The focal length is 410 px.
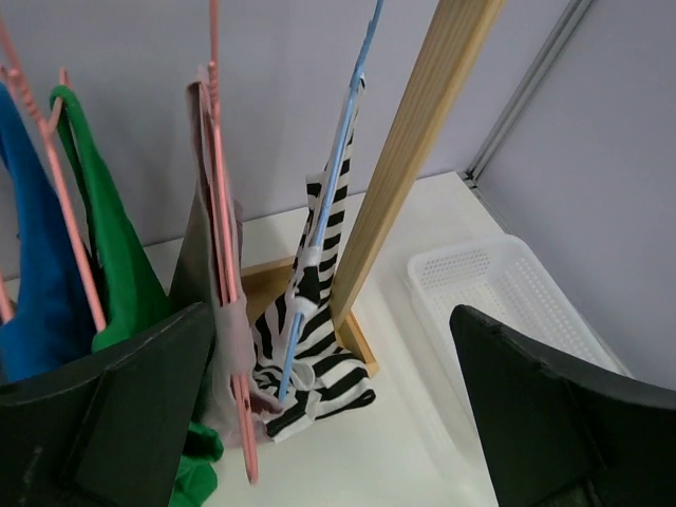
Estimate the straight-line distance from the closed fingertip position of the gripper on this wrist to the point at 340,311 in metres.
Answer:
0.499

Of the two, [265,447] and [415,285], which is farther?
[415,285]

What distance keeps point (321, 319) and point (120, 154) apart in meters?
0.379

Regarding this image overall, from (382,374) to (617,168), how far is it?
0.578 metres

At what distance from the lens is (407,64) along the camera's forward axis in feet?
2.214

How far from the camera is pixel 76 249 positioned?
21.0 centimetres

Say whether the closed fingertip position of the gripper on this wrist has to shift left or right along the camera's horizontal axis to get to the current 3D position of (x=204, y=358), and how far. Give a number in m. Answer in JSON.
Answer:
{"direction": "left", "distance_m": 0.043}

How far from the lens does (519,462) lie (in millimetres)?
94

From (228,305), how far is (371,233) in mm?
270

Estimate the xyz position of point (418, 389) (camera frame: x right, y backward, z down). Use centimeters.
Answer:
(13.2, -68.6, 22.0)

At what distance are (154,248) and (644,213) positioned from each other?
887mm

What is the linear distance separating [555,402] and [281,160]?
0.683 m

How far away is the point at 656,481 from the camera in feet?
0.190

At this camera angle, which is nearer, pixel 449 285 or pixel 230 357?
pixel 230 357

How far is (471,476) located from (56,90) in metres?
0.698

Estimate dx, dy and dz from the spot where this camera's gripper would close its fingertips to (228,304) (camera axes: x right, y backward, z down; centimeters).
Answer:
(-6.4, -9.6, 0.9)

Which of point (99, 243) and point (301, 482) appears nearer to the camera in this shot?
point (99, 243)

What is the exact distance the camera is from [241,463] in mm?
571

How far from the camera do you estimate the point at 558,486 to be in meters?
0.079

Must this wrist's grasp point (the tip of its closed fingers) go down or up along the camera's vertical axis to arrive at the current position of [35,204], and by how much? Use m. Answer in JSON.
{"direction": "up", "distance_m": 0.056}

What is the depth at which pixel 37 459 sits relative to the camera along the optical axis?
62mm

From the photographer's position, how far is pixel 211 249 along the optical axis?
0.823ft

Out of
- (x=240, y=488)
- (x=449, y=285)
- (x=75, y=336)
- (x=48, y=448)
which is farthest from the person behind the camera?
(x=449, y=285)

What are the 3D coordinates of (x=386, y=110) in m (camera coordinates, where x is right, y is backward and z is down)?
(0.084, -0.740, -0.265)

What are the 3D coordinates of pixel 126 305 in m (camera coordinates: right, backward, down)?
(-0.138, -0.264, 0.031)

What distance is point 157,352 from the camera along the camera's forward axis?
3.99 inches

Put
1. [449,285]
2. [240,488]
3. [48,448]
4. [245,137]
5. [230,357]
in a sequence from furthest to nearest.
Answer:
[449,285] → [245,137] → [240,488] → [230,357] → [48,448]
